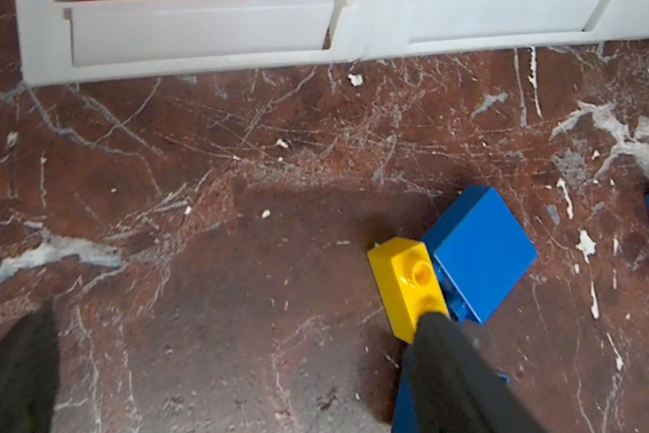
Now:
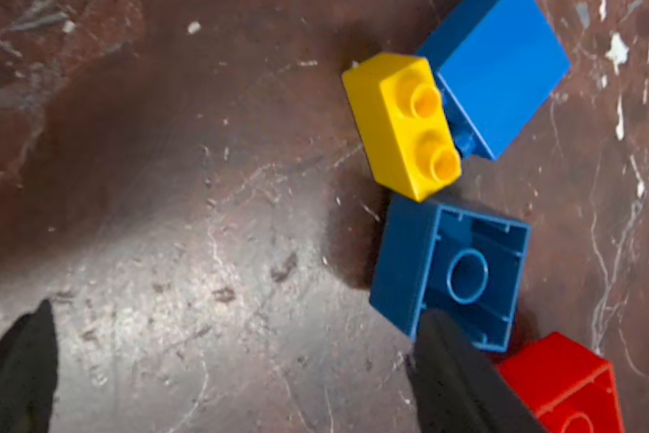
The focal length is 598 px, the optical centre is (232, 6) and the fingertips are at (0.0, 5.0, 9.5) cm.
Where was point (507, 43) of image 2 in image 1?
[485, 234]
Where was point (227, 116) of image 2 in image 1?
[287, 278]
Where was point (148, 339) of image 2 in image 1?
out of view
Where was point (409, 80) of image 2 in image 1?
[411, 257]
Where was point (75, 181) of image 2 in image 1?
[187, 317]
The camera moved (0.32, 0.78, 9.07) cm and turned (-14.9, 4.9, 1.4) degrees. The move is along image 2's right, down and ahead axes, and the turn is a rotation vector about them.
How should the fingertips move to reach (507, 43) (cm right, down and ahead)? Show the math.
Same point in image 1: (485, 234)
Lens distortion: small
Without the rotation = (485, 234) rotated by (14.9, -4.9, -1.4) degrees = (417, 59)
Disparity in x = 417 - 507 = -90 px
Pixels from centre = 417 - 232 = 185 px
Depth = (focal length · move right - pixels from centre · move ahead) / disparity = (598 · 0.32 - 185 · 9.07) / (-90) = (191.36 - 1677.95) / (-90) = -1486.59 / (-90) = 16.5 cm
Right of the camera = (x - centre x) · depth / focal length = (507 - 232) · 16.5 / 598 = 7.6 cm
Down from the camera = (y - centre y) · depth / focal length = (43 - 6) · 16.5 / 598 = 1.0 cm
From the fingertips = (right, down, depth) - fingertips = (7.6, 1.0, 16.5) - (0.0, 5.0, 9.5) = (7.6, -4.0, 7.0) cm
Would the fingertips close on that exact spot? no
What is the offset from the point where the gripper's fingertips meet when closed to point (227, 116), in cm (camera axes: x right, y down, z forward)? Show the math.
Same point in image 1: (287, 278)
Lens distortion: small, but non-square pixels can throw off triangulation
Depth by eye ≈ 15.4 cm
Right of the camera = (x - centre x) · depth / focal length = (227 - 232) · 15.4 / 598 = -0.1 cm
Down from the camera = (y - centre y) · depth / focal length = (116 - 6) · 15.4 / 598 = 2.8 cm
From the fingertips = (right, down, depth) - fingertips = (-0.1, 2.8, 15.4) - (0.0, 5.0, 9.5) = (-0.1, -2.2, 5.9) cm
Would the fingertips close on that exact spot? no
